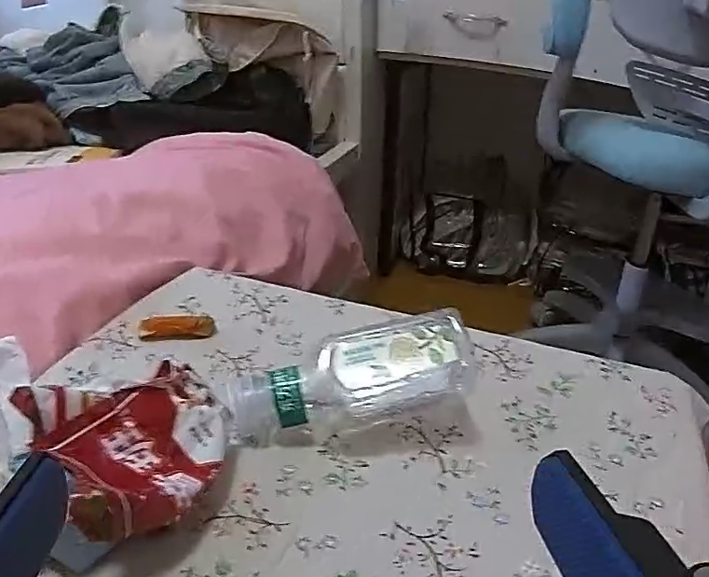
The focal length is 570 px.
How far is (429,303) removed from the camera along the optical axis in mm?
1411

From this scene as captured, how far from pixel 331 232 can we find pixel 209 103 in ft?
1.280

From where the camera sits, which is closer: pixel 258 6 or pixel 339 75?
pixel 258 6

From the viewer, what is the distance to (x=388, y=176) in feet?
4.581

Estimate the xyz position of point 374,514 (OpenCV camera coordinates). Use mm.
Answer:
(14, 133, 322)

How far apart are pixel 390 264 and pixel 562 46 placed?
2.822 feet

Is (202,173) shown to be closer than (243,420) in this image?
No

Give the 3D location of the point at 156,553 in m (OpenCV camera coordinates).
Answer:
(-0.107, 0.147, 0.280)

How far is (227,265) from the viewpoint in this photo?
63.0 centimetres

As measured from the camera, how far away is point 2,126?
2.711 ft

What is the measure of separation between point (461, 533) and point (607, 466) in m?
0.123

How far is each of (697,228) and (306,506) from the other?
1.411 metres

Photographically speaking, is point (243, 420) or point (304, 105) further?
point (304, 105)

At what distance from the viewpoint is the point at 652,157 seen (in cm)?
72.7

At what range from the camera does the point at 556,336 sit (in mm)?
1023

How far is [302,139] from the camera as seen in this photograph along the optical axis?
3.483 ft

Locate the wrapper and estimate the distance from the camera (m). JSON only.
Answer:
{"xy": [132, 446], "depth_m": 0.290}

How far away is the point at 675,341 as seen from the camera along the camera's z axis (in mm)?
1054
